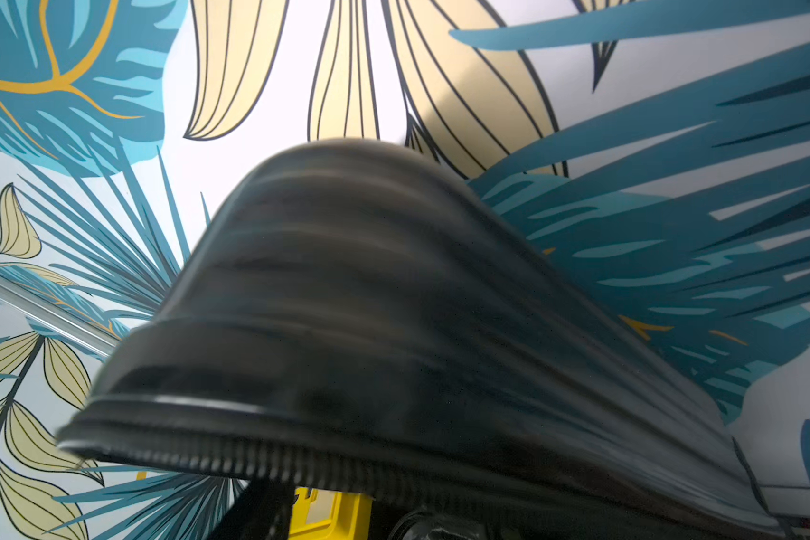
Query: How far across, left or right, is the zipper track @ (278, 467) from the jaws?
Result: Left: 1.9 cm.
Query: how far away is the zipper track @ (278, 467) from the camera in this shot
Result: Roughly 5.8 cm.
